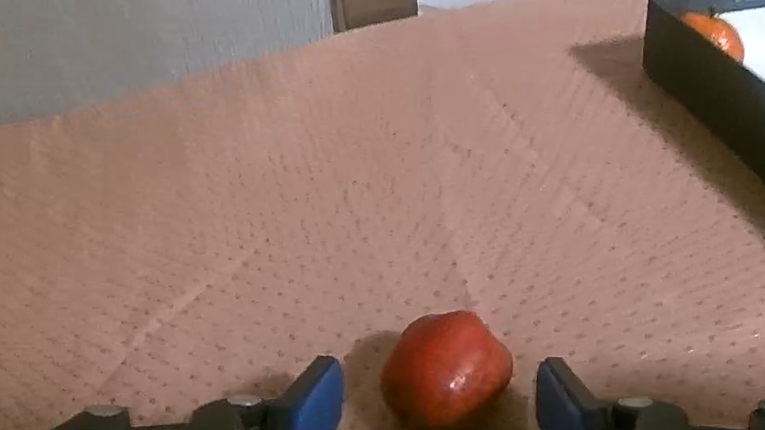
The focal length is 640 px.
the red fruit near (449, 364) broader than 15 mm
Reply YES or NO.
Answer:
YES.
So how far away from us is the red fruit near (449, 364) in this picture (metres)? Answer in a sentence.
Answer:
The distance between the lens and the red fruit near (449, 364) is 0.157 m.
